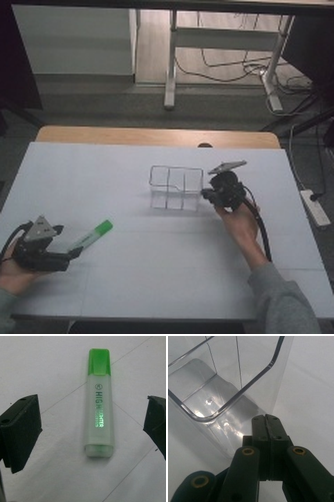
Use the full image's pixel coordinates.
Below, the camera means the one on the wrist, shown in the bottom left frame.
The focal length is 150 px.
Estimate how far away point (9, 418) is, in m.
0.076
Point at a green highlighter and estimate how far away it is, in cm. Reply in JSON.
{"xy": [99, 408], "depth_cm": 13.4}
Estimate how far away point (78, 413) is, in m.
0.148
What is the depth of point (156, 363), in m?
0.178
